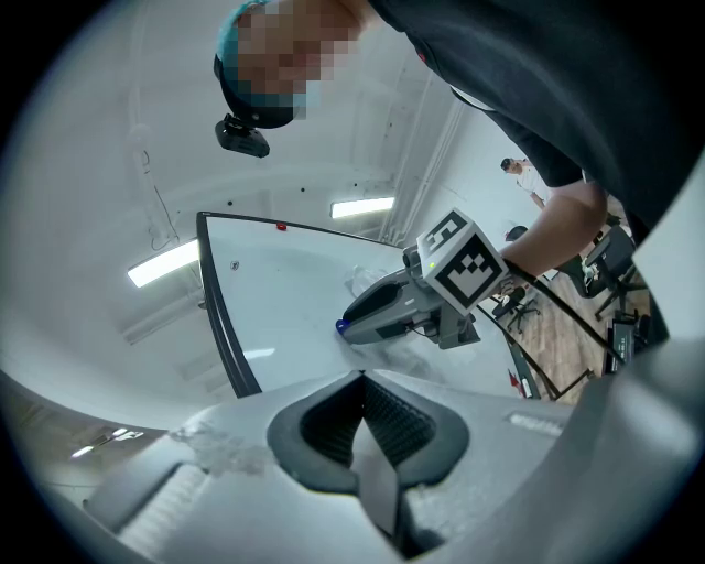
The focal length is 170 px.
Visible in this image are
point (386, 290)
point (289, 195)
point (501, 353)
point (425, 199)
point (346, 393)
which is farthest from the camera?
point (425, 199)

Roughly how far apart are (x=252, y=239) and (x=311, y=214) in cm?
265.0

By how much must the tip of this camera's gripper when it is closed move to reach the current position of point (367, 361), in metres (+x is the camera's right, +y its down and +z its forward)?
(0.007, 0.049, 0.098)

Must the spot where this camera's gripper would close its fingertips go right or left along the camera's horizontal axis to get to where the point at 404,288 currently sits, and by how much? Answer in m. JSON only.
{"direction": "right", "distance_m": 0.050}

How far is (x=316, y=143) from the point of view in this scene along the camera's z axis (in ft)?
6.219

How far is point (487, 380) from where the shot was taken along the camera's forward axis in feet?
1.027

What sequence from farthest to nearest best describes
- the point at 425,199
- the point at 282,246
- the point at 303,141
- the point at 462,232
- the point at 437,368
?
1. the point at 425,199
2. the point at 303,141
3. the point at 282,246
4. the point at 437,368
5. the point at 462,232

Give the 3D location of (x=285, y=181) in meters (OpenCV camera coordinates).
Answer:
(-0.976, -1.436, 1.992)

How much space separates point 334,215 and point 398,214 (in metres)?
2.024

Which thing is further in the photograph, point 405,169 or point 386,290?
point 405,169

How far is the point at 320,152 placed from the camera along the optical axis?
6.615 feet

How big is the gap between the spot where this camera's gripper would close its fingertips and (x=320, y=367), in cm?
8.6

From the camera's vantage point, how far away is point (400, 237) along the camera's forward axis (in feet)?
11.936

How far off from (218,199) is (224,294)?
2.294 metres

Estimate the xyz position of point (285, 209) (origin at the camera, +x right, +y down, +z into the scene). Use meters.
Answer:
(-1.066, -1.133, 2.287)

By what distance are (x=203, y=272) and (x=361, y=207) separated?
2318 millimetres

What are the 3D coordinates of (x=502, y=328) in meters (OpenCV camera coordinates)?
(0.965, 0.293, 0.868)

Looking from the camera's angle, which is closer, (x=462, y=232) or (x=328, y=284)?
(x=462, y=232)

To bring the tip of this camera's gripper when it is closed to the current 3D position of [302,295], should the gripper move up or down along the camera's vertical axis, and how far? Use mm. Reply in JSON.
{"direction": "up", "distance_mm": 36}

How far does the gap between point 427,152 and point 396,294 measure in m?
3.593

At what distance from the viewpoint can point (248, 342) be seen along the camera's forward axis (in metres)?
0.151

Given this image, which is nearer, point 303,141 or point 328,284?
point 328,284

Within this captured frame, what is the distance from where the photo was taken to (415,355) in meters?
0.265

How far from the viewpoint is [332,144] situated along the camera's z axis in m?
2.037

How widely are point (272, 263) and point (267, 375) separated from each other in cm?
20.0

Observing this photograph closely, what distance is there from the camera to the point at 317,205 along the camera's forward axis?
2613 millimetres

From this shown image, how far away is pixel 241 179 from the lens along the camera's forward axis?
1593 millimetres
